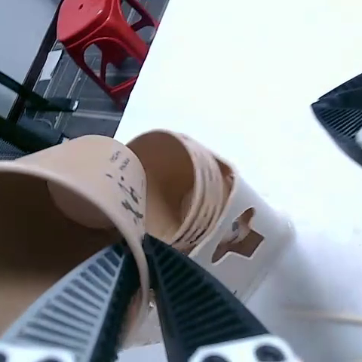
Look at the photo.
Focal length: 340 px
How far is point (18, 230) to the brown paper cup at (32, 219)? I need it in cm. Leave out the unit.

1

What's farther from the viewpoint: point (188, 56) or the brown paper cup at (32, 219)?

point (188, 56)

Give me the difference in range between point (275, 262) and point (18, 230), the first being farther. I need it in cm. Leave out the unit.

17

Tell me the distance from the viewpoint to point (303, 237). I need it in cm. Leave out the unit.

32

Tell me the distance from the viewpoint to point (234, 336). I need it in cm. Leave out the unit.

9

